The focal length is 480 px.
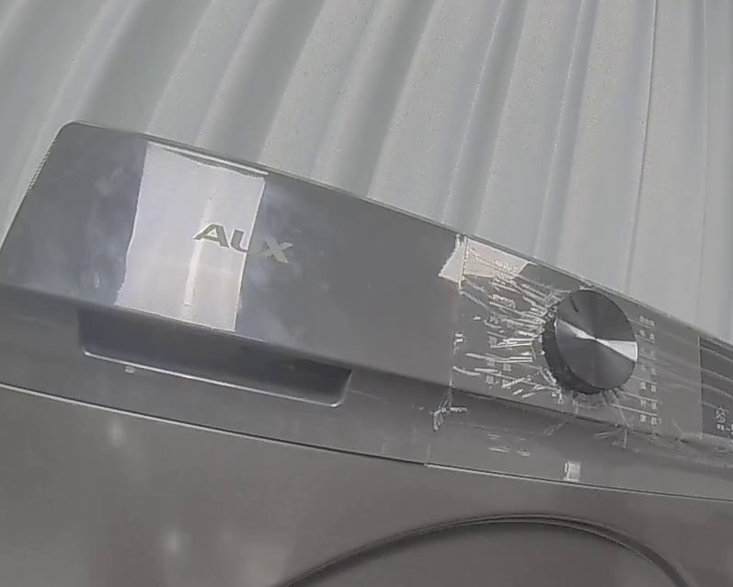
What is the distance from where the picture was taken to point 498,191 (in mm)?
901

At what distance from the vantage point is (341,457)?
8.43 inches

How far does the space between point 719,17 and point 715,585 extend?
1794mm

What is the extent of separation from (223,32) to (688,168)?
42.49 inches

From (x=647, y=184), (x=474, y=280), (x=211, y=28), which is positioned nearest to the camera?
(x=474, y=280)

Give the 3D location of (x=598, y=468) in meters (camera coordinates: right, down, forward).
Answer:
(0.130, 0.099, 0.238)

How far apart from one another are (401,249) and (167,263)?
0.107m

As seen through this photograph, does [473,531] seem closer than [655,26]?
Yes

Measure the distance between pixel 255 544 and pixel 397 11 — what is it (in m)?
0.993

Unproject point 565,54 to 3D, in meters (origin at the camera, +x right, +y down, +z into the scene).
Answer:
(0.420, -0.575, 1.021)

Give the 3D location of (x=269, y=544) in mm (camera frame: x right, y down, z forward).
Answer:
(-49, 109, 202)

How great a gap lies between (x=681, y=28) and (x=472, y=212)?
101.6 centimetres

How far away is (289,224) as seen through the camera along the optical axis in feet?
0.762

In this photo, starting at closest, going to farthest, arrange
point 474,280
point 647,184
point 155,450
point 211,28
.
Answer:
point 155,450 < point 474,280 < point 211,28 < point 647,184

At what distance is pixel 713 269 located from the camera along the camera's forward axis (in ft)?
3.318

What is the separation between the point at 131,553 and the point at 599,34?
4.408 ft

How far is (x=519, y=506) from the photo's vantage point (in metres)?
0.225

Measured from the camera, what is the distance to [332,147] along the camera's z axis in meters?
0.833

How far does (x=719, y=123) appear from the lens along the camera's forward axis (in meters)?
1.133

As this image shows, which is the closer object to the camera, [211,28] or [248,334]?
[248,334]

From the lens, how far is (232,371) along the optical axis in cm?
21.3

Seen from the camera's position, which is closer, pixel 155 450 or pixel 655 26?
pixel 155 450

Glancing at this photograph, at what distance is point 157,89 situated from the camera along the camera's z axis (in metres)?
0.764
